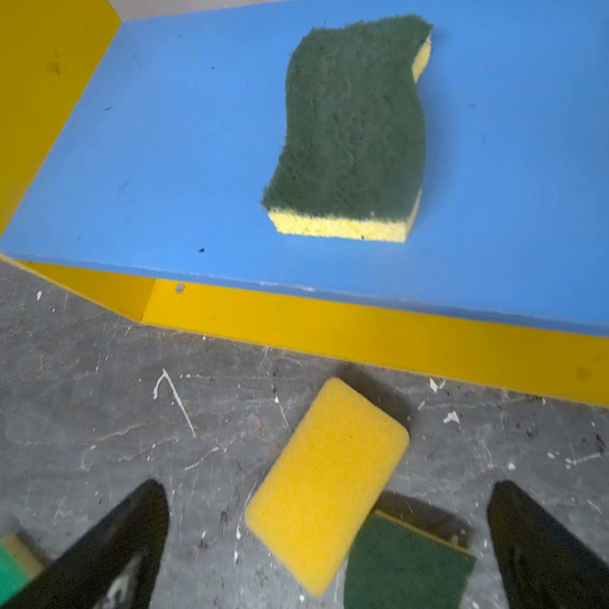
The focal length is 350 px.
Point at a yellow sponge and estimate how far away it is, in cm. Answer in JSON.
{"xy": [317, 494], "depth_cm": 23.9}
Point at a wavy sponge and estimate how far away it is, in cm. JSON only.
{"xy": [346, 184], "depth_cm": 15.3}
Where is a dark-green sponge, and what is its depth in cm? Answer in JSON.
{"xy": [409, 571], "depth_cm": 21.4}
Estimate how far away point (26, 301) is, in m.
0.40
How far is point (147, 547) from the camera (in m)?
0.08
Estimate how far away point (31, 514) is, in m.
0.31
